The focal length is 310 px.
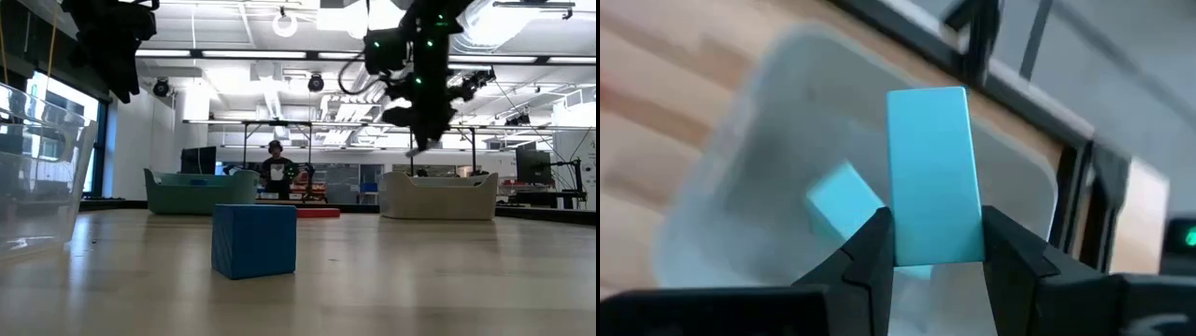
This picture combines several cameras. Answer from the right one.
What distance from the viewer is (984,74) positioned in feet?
0.891

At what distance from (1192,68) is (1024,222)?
2141mm

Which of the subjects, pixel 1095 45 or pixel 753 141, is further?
pixel 1095 45

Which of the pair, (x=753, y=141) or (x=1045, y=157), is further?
(x=1045, y=157)

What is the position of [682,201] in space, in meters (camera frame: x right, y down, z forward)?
(-0.136, 0.021, 0.199)

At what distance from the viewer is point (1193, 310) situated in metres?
0.035

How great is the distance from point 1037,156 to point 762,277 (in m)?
0.273

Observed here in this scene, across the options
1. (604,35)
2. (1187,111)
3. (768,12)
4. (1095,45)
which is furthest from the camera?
(1187,111)

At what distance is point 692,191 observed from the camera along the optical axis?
0.664 feet

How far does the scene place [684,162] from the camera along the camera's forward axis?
0.665ft

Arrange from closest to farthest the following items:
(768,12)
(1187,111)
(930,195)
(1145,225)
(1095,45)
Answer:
(930,195)
(768,12)
(1145,225)
(1095,45)
(1187,111)

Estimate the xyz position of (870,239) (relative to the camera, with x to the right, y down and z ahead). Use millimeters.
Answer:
(-7, 18, 81)

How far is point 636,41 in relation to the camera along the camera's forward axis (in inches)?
7.93

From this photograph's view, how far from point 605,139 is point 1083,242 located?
1.307 feet

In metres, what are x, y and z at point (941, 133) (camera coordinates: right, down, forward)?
(0.015, -0.011, 0.104)

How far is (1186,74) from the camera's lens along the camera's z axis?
1614 millimetres

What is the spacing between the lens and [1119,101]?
4.526 ft

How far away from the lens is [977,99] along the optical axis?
0.298 m

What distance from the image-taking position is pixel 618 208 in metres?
0.188

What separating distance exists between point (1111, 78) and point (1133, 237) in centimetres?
133.7

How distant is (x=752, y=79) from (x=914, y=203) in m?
0.183

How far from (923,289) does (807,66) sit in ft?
0.607

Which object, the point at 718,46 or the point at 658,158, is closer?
the point at 658,158
